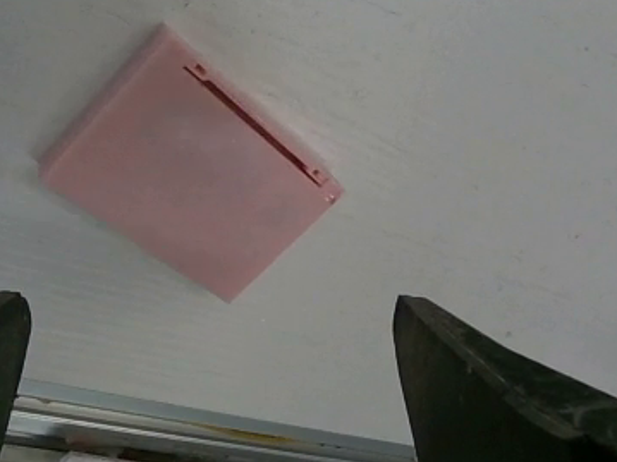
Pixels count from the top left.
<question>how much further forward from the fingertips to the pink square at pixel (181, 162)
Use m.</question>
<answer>0.048 meters.</answer>
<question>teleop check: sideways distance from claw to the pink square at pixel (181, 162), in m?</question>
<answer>Left: 0.009 meters.</answer>
